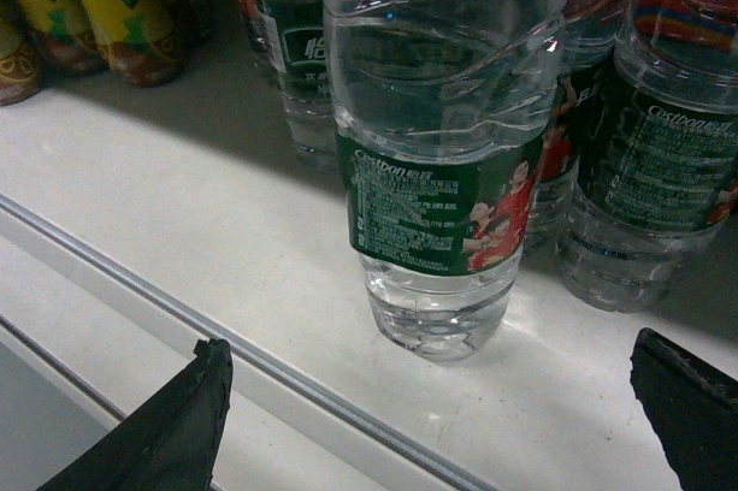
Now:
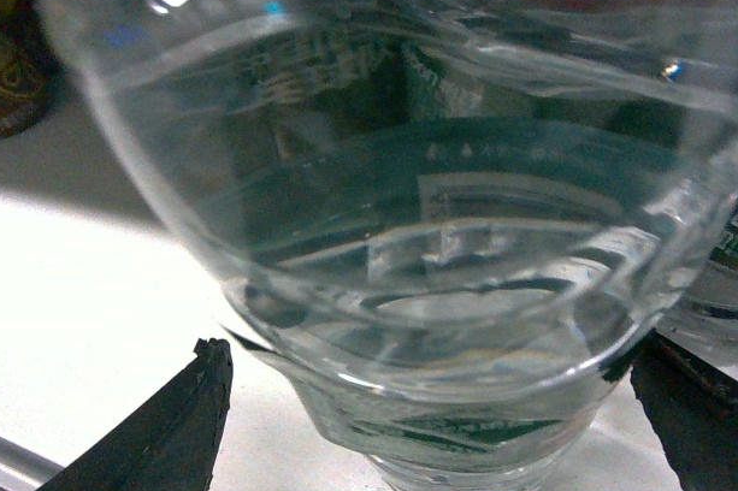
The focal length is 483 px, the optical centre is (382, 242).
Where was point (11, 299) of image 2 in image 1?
[143, 192]
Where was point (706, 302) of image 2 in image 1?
[608, 252]
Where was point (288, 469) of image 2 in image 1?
[315, 321]
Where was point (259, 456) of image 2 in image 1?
[298, 311]
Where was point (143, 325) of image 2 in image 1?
[232, 223]
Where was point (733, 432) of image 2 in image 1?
on the gripper
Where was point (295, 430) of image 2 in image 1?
[325, 300]
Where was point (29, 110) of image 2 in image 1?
[170, 70]
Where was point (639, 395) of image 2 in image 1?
on the gripper
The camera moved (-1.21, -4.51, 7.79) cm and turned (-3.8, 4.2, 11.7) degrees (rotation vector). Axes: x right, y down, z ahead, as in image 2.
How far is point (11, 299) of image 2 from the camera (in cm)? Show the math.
Same point in image 1: (143, 192)
Lens distortion: small
Without the rotation = (143, 192) rotated by (3.8, -4.2, -11.7) degrees = (87, 213)
Parallax in y = 213 − 299 = -86 px
Pixels from centre = 213 − 242 = -29 px
Depth = (focal length × move down − pixels from centre × move ahead) ÷ parallax = (483 × (-4.51) − (-29) × 7.79) ÷ (-86) = (-2178.33 − (-225.91)) ÷ (-86) = -1952.42 ÷ (-86) = 22.7 cm
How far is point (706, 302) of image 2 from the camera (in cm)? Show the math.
Same point in image 1: (608, 252)
Lens distortion: small
Without the rotation = (608, 252) rotated by (3.8, -4.2, -11.7) degrees = (561, 179)
Parallax in x = 561 − 706 = -145 px
Pixels from centre = 561 − 382 = 179 px
Depth = (focal length × move right − pixels from centre × move ahead) ÷ parallax = (483 × (-1.21) − 179 × 7.79) ÷ (-145) = (-584.43 − 1394.41) ÷ (-145) = -1978.84 ÷ (-145) = 13.6 cm
